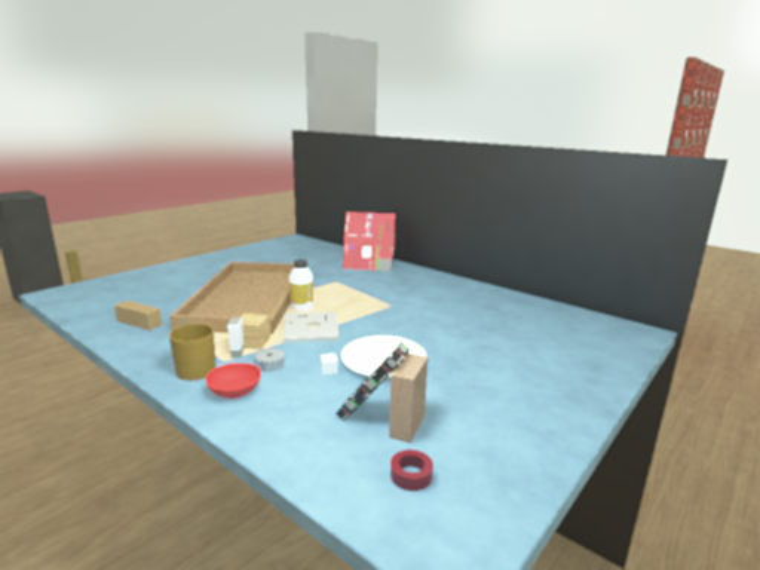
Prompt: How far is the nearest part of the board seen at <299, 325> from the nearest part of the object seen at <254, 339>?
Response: approx. 1.0 in

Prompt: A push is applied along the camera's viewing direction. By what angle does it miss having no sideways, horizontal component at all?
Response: approx. 70°

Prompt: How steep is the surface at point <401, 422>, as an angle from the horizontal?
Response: approx. 90°

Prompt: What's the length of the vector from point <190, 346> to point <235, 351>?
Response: approx. 4.1 in

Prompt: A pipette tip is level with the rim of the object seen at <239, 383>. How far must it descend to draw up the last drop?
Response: approx. 0.9 in

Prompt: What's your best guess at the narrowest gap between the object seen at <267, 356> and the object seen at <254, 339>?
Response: approx. 1.4 in

